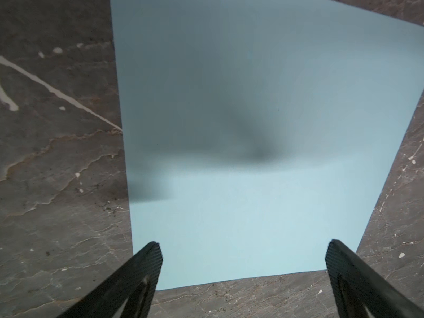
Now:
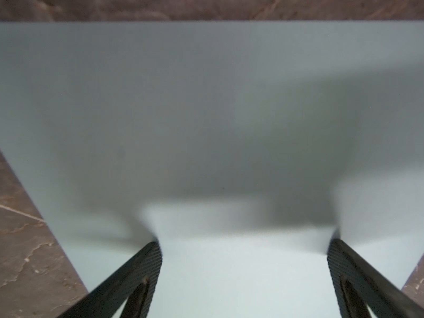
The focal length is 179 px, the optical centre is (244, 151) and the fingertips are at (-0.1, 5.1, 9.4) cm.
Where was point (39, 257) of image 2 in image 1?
[93, 171]
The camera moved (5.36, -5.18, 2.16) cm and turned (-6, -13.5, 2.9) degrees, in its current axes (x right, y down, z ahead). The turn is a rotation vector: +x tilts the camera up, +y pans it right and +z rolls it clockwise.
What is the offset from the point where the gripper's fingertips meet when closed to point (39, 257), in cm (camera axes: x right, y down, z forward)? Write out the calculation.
Same point in image 1: (93, 171)
Lens distortion: small
With the camera's turn undone = (93, 171) rotated by (6, 13.5, -2.9) degrees = (155, 156)
Disparity in x = 155 − 39 = 116 px
Pixels from centre = 155 − 244 = -89 px
Depth = (focal length × move right − pixels from centre × move ahead) / disparity = (179 × 5.36 − (-89) × 2.16) / 116 = (959.44 − (-192.24)) / 116 = 1151.68 / 116 = 9.9 cm
Right of the camera ≈ -11.4 cm
Down from the camera ≈ 5.6 cm
Offset = (right, down, depth) − fingertips = (-11.4, 5.6, 9.9) − (-0.1, 5.1, 9.4) = (-11.3, 0.5, 0.5) cm
Between the fingers? no
